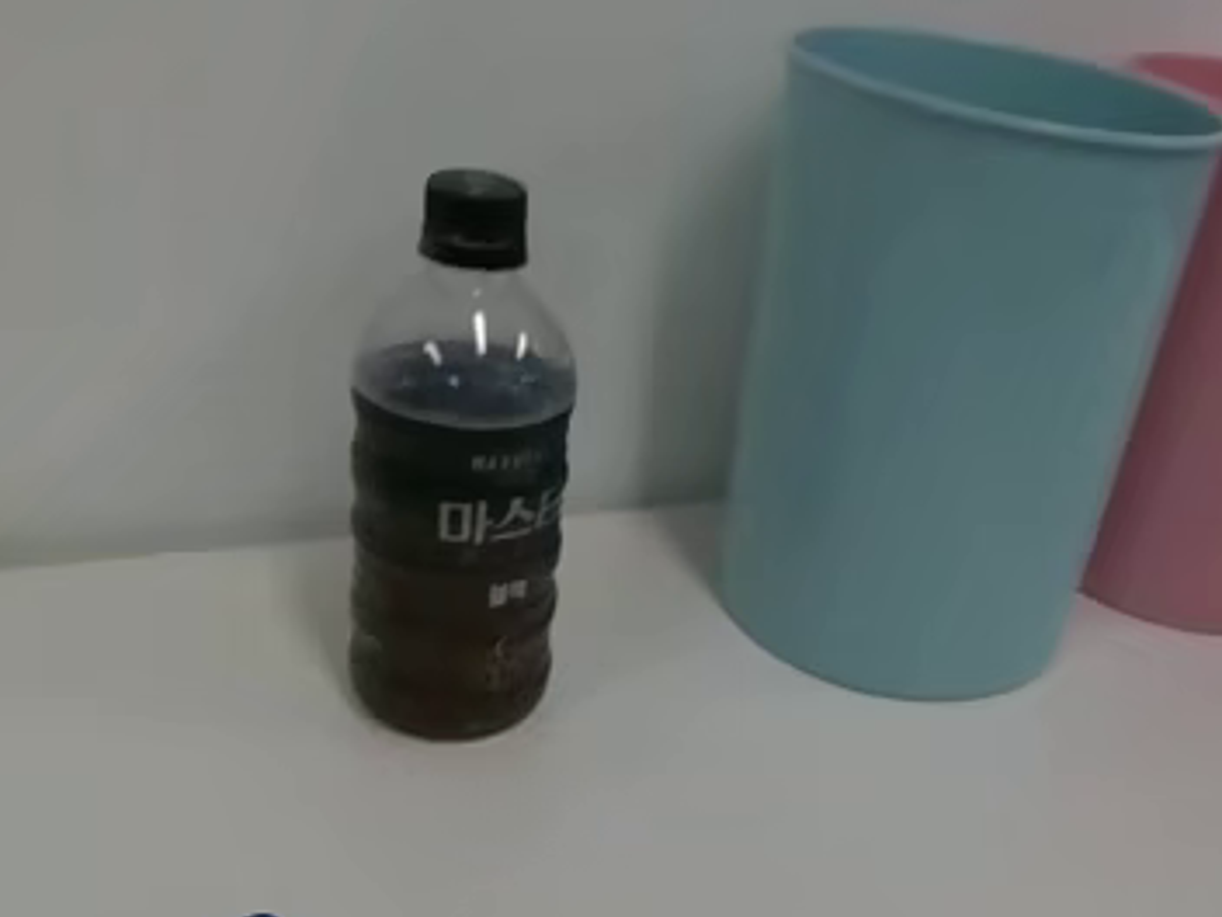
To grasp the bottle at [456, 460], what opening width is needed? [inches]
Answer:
2.6in
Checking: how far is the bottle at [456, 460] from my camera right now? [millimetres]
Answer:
407mm
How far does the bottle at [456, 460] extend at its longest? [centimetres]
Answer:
18.6cm
